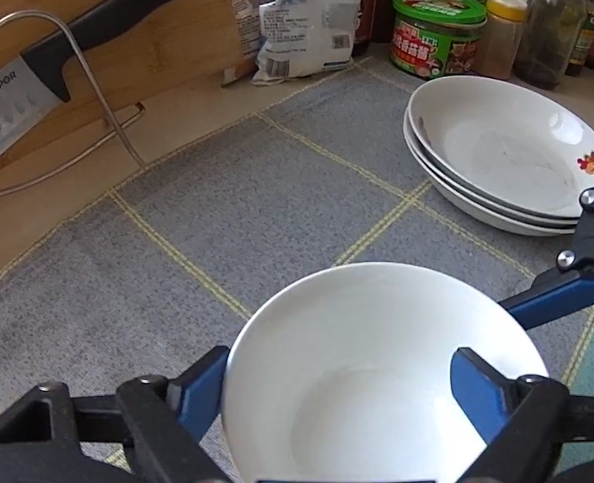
[request] Is point column 37, row 157 at a shallower depth than point column 44, row 422?
[reply] No.
[request] How far off is point column 225, row 302 from whoever took this picture? In inches, please.
[reply] 10.5
[request] What distance is point column 221, row 396 from the camera at? In inches, please.
[reply] 5.3
[request] Is point column 364, row 218 or is point column 395, row 439 the farther one from the camera?
[reply] point column 364, row 218
[request] What's the depth of point column 210, row 281 in this frame? In inches, please.
[reply] 10.9
[request] Give me the direct distance from point column 395, row 439 to point column 221, row 396. In inches, please.
[reply] 2.8
